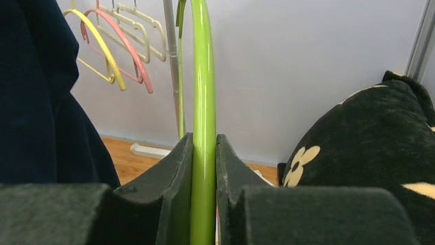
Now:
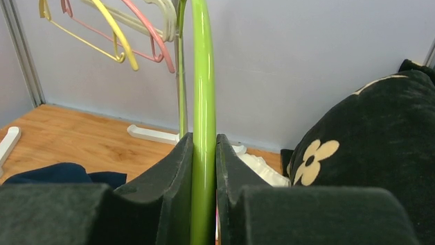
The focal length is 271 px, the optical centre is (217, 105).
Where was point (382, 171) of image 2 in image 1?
[353, 167]
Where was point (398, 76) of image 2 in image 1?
[379, 86]
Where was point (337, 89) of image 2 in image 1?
[326, 101]
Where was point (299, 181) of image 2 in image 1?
[286, 186]
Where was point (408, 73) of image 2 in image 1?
[388, 83]
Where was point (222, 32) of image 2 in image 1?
[216, 54]
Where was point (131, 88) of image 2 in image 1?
[135, 109]
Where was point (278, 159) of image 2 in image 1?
[274, 172]
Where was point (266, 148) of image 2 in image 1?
[264, 162]
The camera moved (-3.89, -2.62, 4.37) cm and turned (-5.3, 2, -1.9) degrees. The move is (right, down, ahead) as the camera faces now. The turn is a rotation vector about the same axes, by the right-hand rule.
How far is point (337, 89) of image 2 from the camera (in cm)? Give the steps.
Same point in image 1: (326, 101)
Lens distortion: small
Corrected for the turn = (326, 101) rotated by (5.3, -2, 1.9) degrees = (316, 79)
Shift in x = 316 - 337 = -21 px
Pixels from centre = 316 - 217 = 99 px
Depth = (focal length * move right - pixels from centre * move ahead) / shift = (271 * (-3.89) - 99 * 4.37) / (-21) = (-1054.19 - 432.63) / (-21) = -1486.82 / (-21) = 70.8 cm
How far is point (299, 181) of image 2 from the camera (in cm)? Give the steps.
Same point in image 1: (286, 186)
Lens distortion: small
Corrected for the turn = (286, 186) rotated by (5.3, -2, 1.9) degrees = (272, 161)
Shift in x = 272 - 299 = -27 px
Pixels from centre = 272 - 217 = 55 px
Depth = (focal length * move right - pixels from centre * move ahead) / shift = (271 * (-3.89) - 55 * 4.37) / (-27) = (-1054.19 - 240.35) / (-27) = -1294.54 / (-27) = 47.9 cm
